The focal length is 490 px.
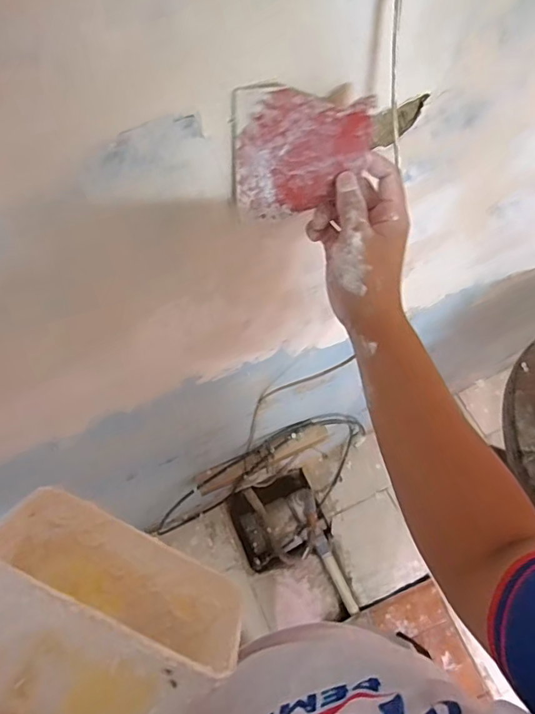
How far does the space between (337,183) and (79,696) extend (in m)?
0.434

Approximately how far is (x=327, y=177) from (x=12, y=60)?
24.4 cm

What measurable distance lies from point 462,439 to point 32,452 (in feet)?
2.015

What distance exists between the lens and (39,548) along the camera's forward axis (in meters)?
0.422

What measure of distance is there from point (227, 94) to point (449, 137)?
26.8cm

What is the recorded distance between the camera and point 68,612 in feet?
1.029

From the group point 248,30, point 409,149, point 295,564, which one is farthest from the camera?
point 295,564

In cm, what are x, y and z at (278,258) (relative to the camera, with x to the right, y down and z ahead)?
(1.3, -11.4, 56.0)

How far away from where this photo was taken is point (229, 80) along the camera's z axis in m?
0.337

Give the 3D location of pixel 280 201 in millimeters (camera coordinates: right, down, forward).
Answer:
(12, -139, 433)

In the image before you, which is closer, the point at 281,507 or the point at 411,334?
the point at 411,334

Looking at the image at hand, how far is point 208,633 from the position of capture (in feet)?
1.398

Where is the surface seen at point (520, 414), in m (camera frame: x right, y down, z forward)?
(0.461, 0.104, 0.885)

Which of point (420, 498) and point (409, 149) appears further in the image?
point (409, 149)

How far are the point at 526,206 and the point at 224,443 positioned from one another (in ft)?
2.336

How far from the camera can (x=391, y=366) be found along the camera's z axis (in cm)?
41.3

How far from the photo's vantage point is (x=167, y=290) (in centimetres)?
51.0

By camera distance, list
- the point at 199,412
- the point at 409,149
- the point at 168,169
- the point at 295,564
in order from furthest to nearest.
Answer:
the point at 295,564, the point at 199,412, the point at 409,149, the point at 168,169

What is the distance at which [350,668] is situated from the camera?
391mm

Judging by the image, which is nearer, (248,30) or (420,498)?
(248,30)

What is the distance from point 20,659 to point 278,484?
1.244m

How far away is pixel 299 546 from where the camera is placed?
1.432 m

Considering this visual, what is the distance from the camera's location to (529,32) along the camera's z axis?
0.422m
